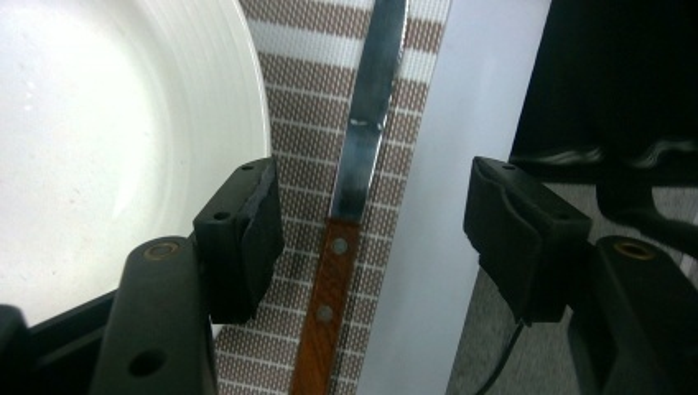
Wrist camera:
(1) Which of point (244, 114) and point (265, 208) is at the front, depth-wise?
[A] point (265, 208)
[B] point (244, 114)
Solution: [A] point (265, 208)
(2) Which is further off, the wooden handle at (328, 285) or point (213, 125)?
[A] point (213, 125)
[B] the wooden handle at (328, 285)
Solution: [B] the wooden handle at (328, 285)
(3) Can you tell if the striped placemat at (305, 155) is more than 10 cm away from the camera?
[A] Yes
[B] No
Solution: [A] Yes
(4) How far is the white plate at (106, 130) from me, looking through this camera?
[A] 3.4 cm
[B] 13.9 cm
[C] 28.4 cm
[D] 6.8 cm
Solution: [B] 13.9 cm
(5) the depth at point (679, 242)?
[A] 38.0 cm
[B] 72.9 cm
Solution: [A] 38.0 cm
